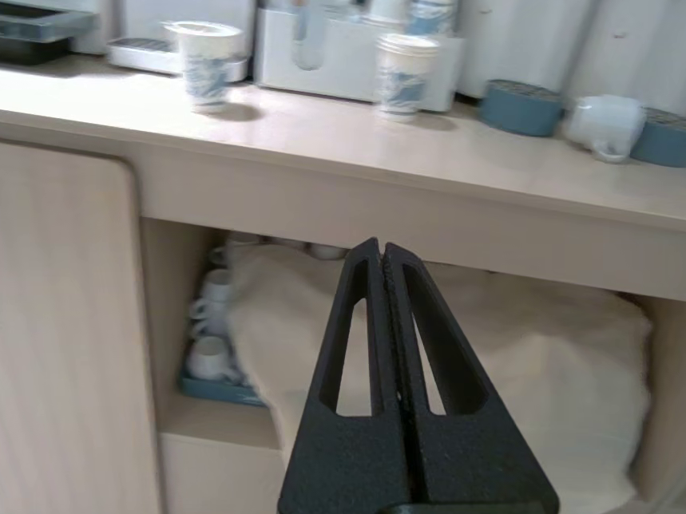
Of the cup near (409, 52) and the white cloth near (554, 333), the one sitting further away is the white cloth.
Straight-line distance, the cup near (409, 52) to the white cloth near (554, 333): 19 in.
